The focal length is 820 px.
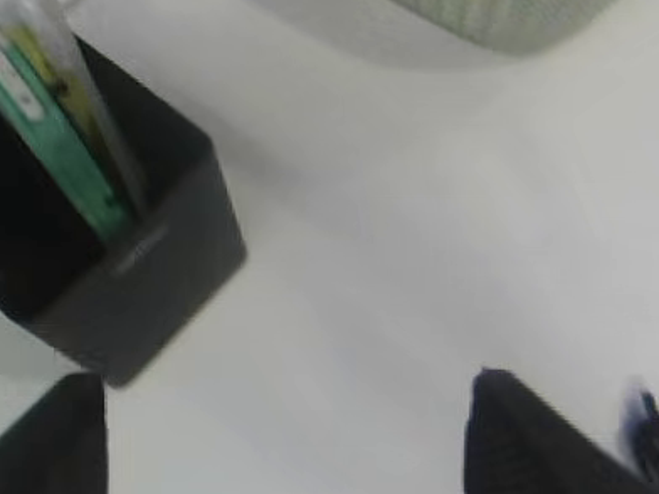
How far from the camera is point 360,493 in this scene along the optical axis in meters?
0.298

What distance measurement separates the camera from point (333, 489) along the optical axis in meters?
0.299

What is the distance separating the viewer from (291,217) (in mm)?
335

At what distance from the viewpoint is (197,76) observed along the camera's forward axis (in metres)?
0.359

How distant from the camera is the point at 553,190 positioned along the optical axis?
337mm

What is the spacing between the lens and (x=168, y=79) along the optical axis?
0.359 m

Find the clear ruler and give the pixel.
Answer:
[22, 36]

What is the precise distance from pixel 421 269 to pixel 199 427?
4.09 inches

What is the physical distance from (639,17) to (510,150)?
0.280ft

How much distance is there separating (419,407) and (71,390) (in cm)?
21.4

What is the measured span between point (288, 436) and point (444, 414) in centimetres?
5.7

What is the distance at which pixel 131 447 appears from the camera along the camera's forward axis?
1.000 ft

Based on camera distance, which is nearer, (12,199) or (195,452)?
(12,199)

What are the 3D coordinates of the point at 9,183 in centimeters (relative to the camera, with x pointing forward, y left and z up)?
(27.2, 10.8, 2.1)

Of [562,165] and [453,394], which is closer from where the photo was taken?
[453,394]

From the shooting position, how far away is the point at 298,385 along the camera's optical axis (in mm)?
312

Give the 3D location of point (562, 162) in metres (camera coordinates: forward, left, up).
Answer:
(0.341, -0.093, 0.034)

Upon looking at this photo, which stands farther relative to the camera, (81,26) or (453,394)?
(81,26)
